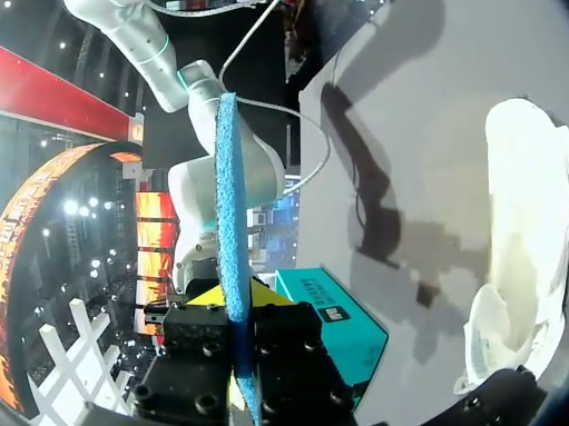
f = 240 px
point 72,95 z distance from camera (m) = 2.98
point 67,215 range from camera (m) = 3.58
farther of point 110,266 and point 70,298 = point 110,266
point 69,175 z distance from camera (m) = 3.50
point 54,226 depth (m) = 3.14
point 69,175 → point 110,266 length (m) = 3.01
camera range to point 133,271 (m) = 5.90
